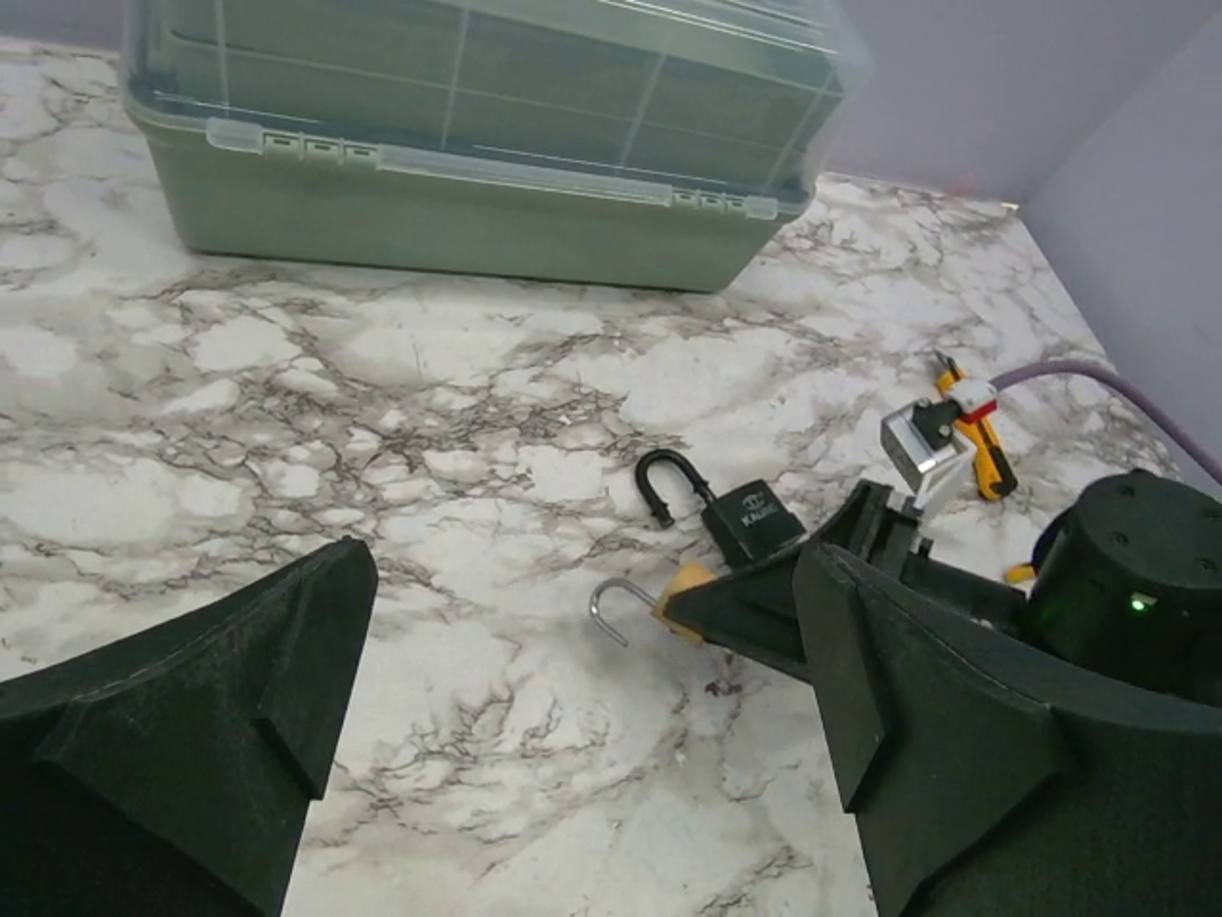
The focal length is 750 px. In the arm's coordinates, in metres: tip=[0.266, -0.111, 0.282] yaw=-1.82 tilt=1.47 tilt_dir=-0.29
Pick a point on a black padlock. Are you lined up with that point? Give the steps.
Black padlock: pixel (749, 524)
Where the gripper would land if lowered straight down: (413, 799)
Gap right in the image: about 0.185 m
Gap up in the image: about 0.171 m
Image right, in the arm's axes = (cos(yaw), sin(yaw)) = (cos(-1.82), sin(-1.82)) = (-0.247, -0.969)
Image up, in the arm's axes = (-sin(yaw), cos(yaw)) = (0.969, -0.247)
Move = gap right * image right + gap up * image up = 0.185 * (-0.247, -0.969) + 0.171 * (0.969, -0.247) = (0.120, -0.222) m
Target = tip + move = (0.266, -0.111) + (0.120, -0.222) = (0.386, -0.333) m
Distance to move = sqrt(0.120^2 + (-0.222)^2) = 0.252 m
Lined up (within 0.02 m)? 0.252 >= 0.02, so no
